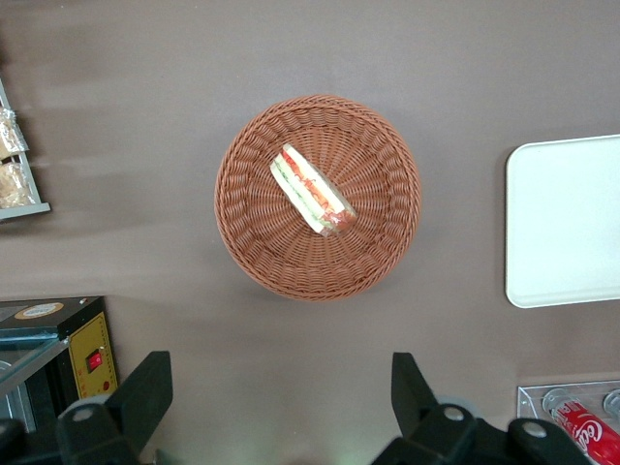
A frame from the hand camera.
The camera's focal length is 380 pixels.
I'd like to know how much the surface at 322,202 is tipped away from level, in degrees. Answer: ~37 degrees
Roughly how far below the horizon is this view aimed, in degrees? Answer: ~79 degrees
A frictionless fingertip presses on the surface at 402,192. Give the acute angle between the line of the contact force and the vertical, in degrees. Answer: ~63 degrees
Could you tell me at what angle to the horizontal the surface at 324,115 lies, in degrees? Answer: ~64 degrees
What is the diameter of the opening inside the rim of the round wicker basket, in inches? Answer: ~10.8 inches
